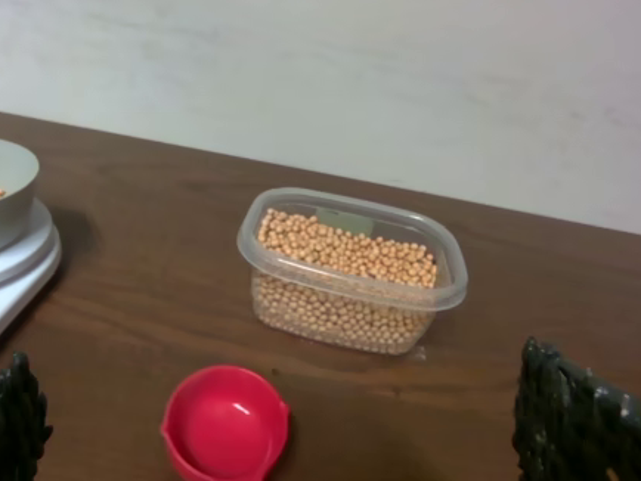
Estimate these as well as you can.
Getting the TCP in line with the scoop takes 0.025 metres left and 0.139 metres down.
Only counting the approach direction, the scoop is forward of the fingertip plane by 0.126 metres.
